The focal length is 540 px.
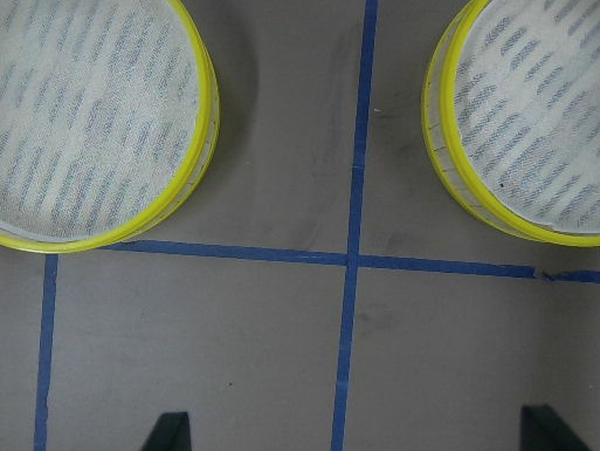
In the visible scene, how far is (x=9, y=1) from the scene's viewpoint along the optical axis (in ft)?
1.28

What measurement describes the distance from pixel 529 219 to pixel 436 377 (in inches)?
5.90

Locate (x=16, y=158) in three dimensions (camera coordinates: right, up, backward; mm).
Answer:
(-210, 50, -406)

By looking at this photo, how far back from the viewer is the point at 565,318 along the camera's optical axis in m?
0.45

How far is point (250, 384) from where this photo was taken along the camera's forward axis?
446 millimetres

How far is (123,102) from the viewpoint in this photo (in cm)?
40.7

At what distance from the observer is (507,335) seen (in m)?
0.45

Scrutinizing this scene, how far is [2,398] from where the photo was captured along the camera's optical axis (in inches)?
17.54

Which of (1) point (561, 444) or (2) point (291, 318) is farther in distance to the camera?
(2) point (291, 318)

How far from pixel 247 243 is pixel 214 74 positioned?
134 mm

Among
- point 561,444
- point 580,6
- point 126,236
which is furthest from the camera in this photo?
point 580,6

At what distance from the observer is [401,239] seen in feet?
1.45

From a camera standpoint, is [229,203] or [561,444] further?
[229,203]

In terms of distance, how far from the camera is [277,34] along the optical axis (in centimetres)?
43.3

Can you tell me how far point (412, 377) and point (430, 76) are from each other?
0.800 feet

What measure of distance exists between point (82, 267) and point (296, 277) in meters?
0.17

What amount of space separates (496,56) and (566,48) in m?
0.06

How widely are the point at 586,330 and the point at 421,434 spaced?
16.3 cm

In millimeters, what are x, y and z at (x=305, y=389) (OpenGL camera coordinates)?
(5, -135, -447)

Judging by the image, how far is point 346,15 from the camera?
1.423 feet

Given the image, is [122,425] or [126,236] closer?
[126,236]

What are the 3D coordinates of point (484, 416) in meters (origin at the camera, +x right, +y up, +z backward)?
(0.154, -0.159, -0.449)

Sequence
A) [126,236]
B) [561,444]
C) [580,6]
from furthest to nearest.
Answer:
[580,6], [126,236], [561,444]
